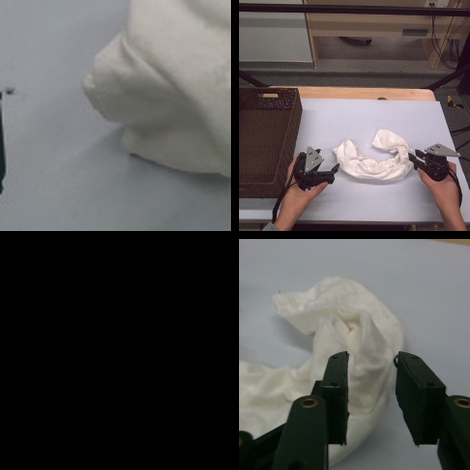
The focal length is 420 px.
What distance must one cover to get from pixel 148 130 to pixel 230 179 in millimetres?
38

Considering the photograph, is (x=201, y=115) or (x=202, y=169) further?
(x=202, y=169)

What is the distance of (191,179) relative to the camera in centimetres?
17.2

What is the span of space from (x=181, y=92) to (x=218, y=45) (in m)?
0.019

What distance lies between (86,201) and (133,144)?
29 mm

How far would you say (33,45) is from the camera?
0.231m

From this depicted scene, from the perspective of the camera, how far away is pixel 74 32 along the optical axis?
0.768 ft

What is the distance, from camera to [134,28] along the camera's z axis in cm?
13.0

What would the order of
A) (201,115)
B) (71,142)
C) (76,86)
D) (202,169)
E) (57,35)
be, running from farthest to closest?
(57,35), (76,86), (71,142), (202,169), (201,115)

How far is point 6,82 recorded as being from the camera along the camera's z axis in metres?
0.216

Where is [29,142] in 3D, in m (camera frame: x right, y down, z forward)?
(-0.038, 0.012, 0.191)

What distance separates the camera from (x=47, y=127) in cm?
19.6

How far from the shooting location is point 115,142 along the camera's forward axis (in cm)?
18.6

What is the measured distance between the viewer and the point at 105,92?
146 mm

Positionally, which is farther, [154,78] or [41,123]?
[41,123]

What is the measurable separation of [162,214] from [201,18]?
77 millimetres

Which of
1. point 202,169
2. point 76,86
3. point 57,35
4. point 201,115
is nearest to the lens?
point 201,115

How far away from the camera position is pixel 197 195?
168 mm

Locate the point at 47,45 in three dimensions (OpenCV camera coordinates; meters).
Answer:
(-0.037, -0.039, 0.230)

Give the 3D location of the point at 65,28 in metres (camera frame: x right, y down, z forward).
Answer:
(-0.029, -0.050, 0.237)

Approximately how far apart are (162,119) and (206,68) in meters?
0.030

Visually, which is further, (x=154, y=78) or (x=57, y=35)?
(x=57, y=35)
